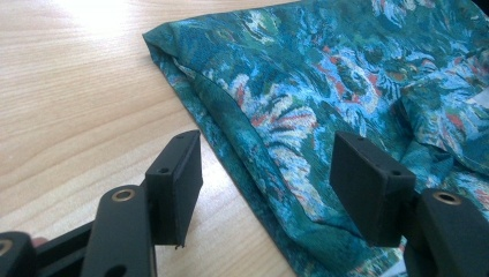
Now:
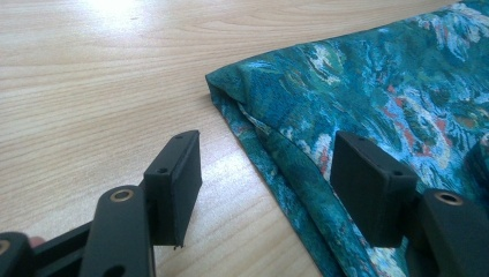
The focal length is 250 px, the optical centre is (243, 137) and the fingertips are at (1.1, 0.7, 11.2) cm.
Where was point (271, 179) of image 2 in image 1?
[200, 118]
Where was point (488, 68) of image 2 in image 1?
[424, 33]
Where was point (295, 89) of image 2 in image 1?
[220, 40]
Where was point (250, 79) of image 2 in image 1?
[178, 33]
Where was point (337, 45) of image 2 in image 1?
[272, 10]
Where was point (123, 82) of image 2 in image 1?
[70, 45]
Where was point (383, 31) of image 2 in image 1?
out of view
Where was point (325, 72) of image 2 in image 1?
[260, 33]
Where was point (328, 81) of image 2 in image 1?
[261, 40]
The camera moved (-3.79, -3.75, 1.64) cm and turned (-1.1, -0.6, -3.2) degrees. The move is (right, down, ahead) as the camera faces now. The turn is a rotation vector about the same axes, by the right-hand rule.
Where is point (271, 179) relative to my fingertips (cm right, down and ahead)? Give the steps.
Match in image 1: (200, 118)
Lens distortion: small
With the camera's turn undone = (200, 118) rotated by (1.1, 0.6, 3.2) degrees = (204, 111)
Disparity in y = 111 - 179 = -68 px
Pixels from centre = 111 - 137 = -26 px
Depth = (focal length × move down - pixels from centre × move ahead) / disparity = (250 × (-3.75) - (-26) × 1.64) / (-68) = (-937.5 - (-42.64)) / (-68) = -894.86 / (-68) = 13.2 cm
Right of the camera = (x - centre x) × depth / focal length = (271 - 243) × 13.2 / 250 = 1.5 cm
Down from the camera = (y - centre y) × depth / focal length = (179 - 137) × 13.2 / 250 = 2.2 cm
Offset = (right, down, depth) - fingertips = (1.5, 2.2, 13.2) - (1.1, 0.7, 11.2) = (0.4, 1.5, 2.0) cm
Between the fingers? no
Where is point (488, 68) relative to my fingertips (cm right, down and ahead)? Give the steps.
Match in image 1: (424, 33)
Lens distortion: small
With the camera's turn undone = (424, 33) rotated by (1.1, 0.6, 3.2) degrees = (435, 37)
Disparity in x = 435 - 488 = -53 px
Pixels from centre = 435 - 243 = 192 px
Depth = (focal length × move right - pixels from centre × move ahead) / disparity = (250 × (-3.79) - 192 × 1.64) / (-53) = (-947.5 - 314.88) / (-53) = -1262.38 / (-53) = 23.8 cm
Right of the camera ≈ 23.5 cm
Down from the camera ≈ -6.6 cm
Offset = (right, down, depth) - fingertips = (23.5, -6.6, 23.8) - (1.1, 0.7, 11.2) = (22.4, -7.3, 12.6) cm
Between the fingers? no
